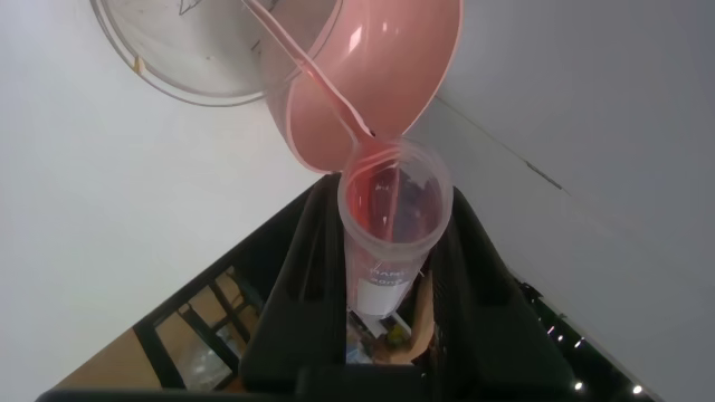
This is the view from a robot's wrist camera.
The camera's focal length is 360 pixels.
In camera coordinates, the surface at (x=183, y=88) has a depth of twenty-two centimetres.
The camera is separated from the surface at (x=256, y=363) by seven centimetres.
The surface at (x=169, y=243) has a depth from the camera of thirty-two centimetres.
In this image, the depth of the surface at (x=616, y=312) is roughly forty-four centimetres.
Along the camera's viewing axis, the surface at (x=456, y=45) is twenty-seven centimetres out.
